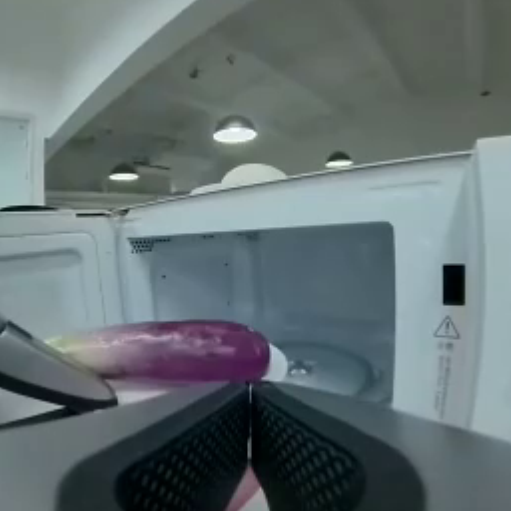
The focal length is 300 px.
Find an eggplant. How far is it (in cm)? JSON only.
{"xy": [154, 352], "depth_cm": 16.2}
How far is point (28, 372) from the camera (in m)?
0.119
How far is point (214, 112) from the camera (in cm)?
476.4
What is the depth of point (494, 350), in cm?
11.2
